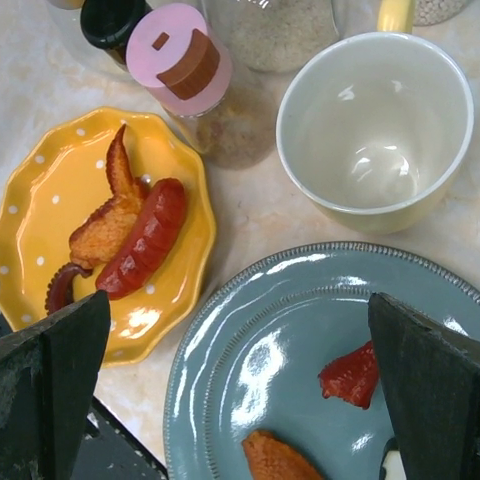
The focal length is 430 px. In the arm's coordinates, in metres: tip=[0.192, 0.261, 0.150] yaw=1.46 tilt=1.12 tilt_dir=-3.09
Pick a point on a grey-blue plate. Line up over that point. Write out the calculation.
Grey-blue plate: pixel (279, 322)
Where the gripper would land: (309, 320)
Gap right in the picture ≈ -0.019 m
Gap up in the picture ≈ -0.001 m
Picture right, in the arm's axes = (cos(yaw), sin(yaw)) = (cos(1.46), sin(1.46)) = (0.111, 0.994)
Picture up, in the arm's axes = (-sin(yaw), cos(yaw)) = (-0.994, 0.111)
Move = gap right × picture right + gap up × picture up = -0.019 × (0.111, 0.994) + (-0.001) × (-0.994, 0.111) = (-0.001, -0.019) m
Goal = tip + move = (0.192, 0.261) + (-0.001, -0.019) = (0.191, 0.242) m
Distance to move = √((-0.001)² + (-0.019)²) = 0.019 m
Lined up to begin with (within 0.02 m)? 0.019 < 0.02, so yes
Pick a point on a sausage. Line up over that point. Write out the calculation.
Sausage: pixel (138, 259)
Where the gripper would land: (309, 320)
Gap right in the picture ≈ -0.107 m
Gap up in the picture ≈ 0.040 m
Picture right, in the arm's axes = (cos(yaw), sin(yaw)) = (cos(1.46), sin(1.46)) = (0.111, 0.994)
Picture up, in the arm's axes = (-sin(yaw), cos(yaw)) = (-0.994, 0.111)
Move = gap right × picture right + gap up × picture up = -0.107 × (0.111, 0.994) + 0.040 × (-0.994, 0.111) = (-0.052, -0.102) m
Goal = tip + move = (0.192, 0.261) + (-0.052, -0.102) = (0.140, 0.159) m
Distance to move = √((-0.052)² + (-0.102)²) = 0.114 m
Lined up to begin with (within 0.02 m)? 0.114 ≥ 0.02, so no
